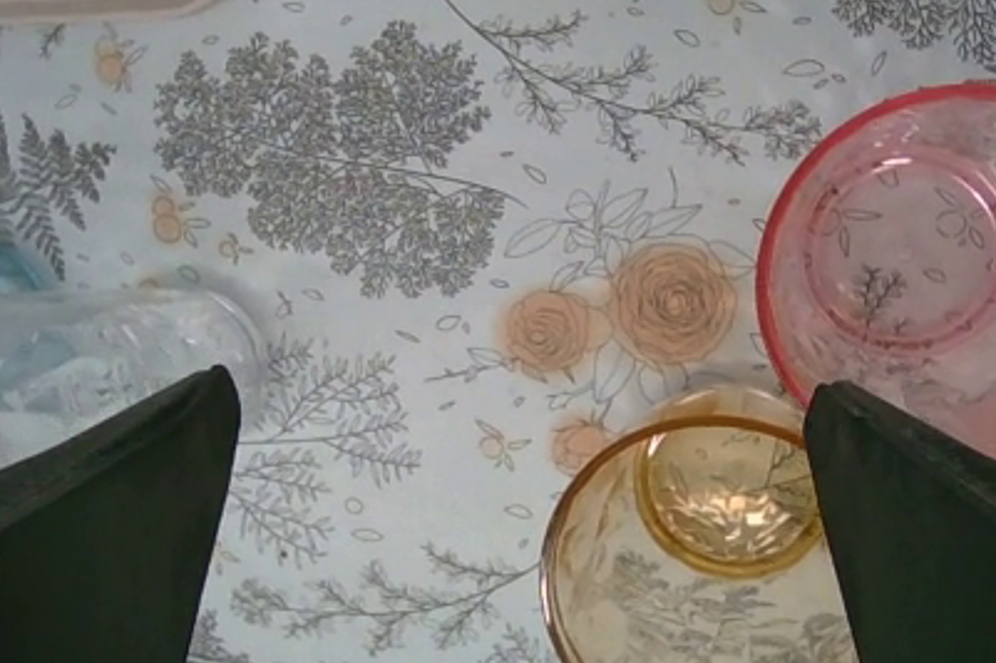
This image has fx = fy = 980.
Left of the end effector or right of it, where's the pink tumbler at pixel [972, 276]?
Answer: Right
